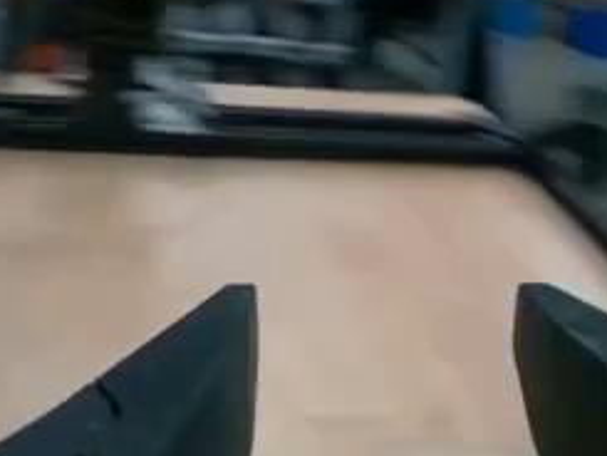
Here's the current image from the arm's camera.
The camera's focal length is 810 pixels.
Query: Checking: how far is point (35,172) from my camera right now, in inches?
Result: around 23.4 in
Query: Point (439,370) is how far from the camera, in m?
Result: around 0.446 m
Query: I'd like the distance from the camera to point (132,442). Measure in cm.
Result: around 6.4 cm
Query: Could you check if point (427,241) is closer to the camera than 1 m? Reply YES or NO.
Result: YES
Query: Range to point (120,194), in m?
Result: around 0.580 m
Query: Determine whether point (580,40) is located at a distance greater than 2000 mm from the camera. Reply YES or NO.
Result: YES
